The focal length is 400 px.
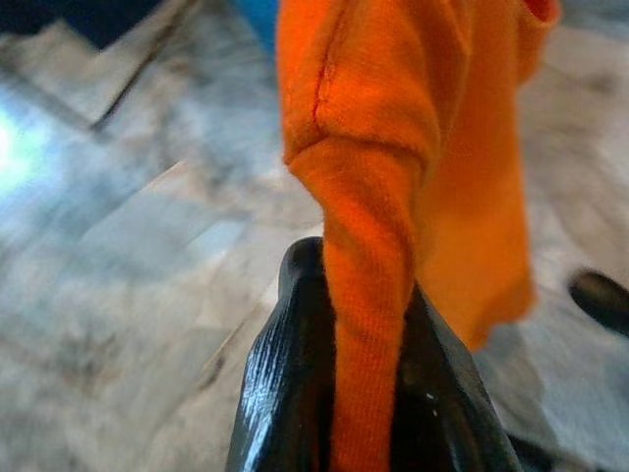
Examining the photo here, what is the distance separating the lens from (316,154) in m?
0.062

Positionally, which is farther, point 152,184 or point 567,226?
point 152,184

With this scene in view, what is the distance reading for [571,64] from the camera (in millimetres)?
869

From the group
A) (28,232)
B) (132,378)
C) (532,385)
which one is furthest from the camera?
(28,232)

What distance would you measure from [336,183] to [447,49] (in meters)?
0.037

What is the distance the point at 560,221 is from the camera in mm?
706

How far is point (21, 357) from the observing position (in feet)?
2.991

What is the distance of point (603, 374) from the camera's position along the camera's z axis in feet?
1.993

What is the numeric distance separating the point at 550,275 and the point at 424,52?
71.9cm

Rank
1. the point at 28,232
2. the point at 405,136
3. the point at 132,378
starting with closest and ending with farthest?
the point at 405,136 < the point at 132,378 < the point at 28,232

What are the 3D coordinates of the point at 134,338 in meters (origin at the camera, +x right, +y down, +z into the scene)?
(-0.395, 0.223, 0.848)

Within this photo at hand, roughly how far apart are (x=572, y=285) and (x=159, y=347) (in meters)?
0.790

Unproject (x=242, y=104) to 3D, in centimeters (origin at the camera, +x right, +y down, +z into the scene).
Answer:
(-17.9, -31.0, 94.0)

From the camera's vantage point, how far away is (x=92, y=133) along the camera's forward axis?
1.057 m

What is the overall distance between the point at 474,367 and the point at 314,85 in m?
0.052

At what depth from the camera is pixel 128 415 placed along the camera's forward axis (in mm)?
809

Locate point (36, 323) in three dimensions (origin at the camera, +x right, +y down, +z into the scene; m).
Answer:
(-0.661, 0.207, 0.925)

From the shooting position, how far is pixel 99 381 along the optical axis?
0.844m

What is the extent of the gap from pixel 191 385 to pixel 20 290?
53.7 cm

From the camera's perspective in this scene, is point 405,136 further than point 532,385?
No

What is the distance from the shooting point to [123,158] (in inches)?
39.37

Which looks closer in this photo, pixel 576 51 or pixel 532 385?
pixel 532 385

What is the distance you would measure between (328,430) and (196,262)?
84.6 cm
